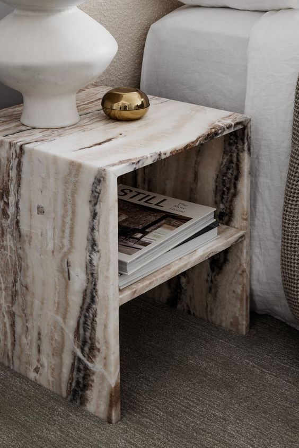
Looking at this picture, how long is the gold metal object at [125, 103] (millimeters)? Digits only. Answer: 93
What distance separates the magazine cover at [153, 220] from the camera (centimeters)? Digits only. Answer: 192.3
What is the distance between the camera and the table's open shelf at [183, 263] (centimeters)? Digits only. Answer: 186.2
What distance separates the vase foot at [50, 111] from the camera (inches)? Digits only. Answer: 71.4
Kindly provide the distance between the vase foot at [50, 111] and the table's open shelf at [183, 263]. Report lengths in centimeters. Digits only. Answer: 39.3
